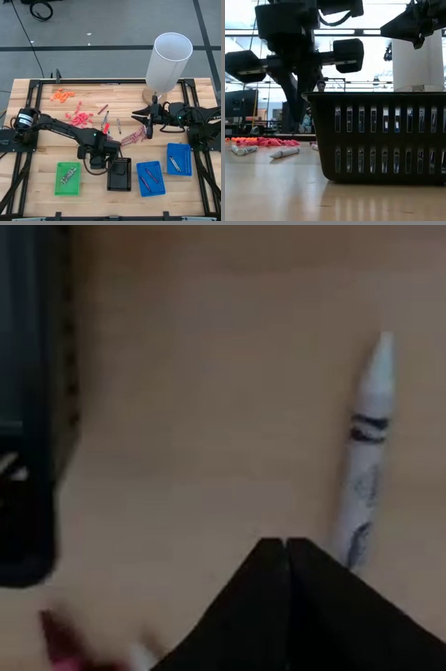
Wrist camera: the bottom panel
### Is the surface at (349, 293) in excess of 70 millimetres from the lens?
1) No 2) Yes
2) Yes

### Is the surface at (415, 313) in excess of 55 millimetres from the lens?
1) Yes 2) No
1) Yes

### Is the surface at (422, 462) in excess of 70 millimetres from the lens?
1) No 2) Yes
2) Yes

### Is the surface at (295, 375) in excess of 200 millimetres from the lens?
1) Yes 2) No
2) No

